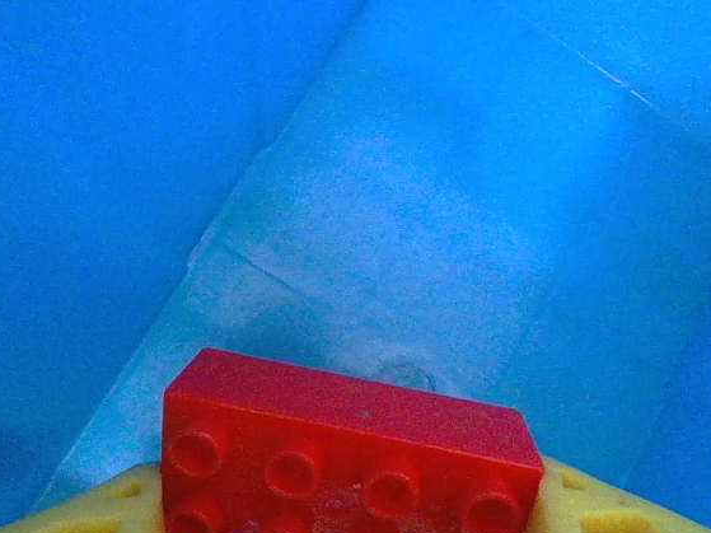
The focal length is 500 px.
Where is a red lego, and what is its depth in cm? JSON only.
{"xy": [383, 486], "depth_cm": 7.7}
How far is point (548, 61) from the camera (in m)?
0.144
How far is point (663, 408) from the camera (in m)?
0.139
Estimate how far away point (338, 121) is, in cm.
13.4
